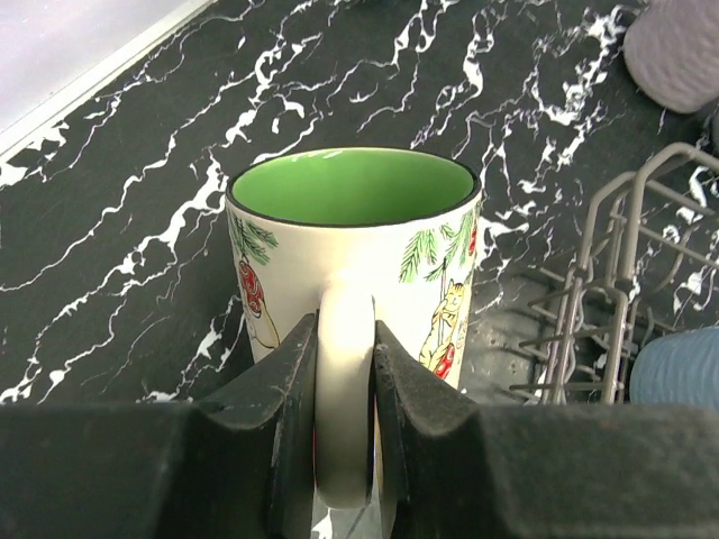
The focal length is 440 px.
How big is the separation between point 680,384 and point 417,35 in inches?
12.07

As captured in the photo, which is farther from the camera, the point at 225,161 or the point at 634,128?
the point at 634,128

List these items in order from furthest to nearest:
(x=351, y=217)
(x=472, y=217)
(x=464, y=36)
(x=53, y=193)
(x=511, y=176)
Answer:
(x=464, y=36), (x=511, y=176), (x=53, y=193), (x=351, y=217), (x=472, y=217)

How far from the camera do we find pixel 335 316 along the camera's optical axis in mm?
123

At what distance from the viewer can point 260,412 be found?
0.07m

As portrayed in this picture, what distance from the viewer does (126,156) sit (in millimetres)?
272

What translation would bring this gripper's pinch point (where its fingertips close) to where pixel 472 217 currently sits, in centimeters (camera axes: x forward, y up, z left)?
(1.0, 3.9, -4.6)

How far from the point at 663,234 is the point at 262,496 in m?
0.40

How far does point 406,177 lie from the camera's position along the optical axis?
214 millimetres

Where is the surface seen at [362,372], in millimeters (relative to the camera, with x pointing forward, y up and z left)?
(116, -26, -3)

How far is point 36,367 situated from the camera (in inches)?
9.16

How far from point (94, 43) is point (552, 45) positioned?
36.2 cm

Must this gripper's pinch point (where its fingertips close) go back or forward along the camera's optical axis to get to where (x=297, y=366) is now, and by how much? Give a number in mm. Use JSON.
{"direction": "back", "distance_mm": 51}

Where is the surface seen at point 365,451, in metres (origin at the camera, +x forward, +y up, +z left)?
(0.118, -0.048, -0.004)

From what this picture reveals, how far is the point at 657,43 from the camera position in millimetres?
363

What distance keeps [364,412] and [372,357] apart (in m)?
0.01

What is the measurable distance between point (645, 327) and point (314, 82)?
303mm

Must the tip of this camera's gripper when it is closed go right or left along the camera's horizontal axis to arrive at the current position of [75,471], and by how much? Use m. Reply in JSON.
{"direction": "left", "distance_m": 0.018}

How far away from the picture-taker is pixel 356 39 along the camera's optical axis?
1.097ft

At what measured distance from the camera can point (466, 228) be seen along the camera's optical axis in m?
0.16

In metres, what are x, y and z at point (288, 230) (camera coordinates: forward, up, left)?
(0.138, 0.013, 0.020)

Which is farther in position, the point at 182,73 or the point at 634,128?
the point at 634,128

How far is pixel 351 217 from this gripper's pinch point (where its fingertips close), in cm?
9.4

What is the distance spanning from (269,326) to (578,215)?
0.911ft

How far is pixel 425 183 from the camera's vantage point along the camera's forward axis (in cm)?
20.7

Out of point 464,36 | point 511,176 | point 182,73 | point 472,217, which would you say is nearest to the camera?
point 472,217
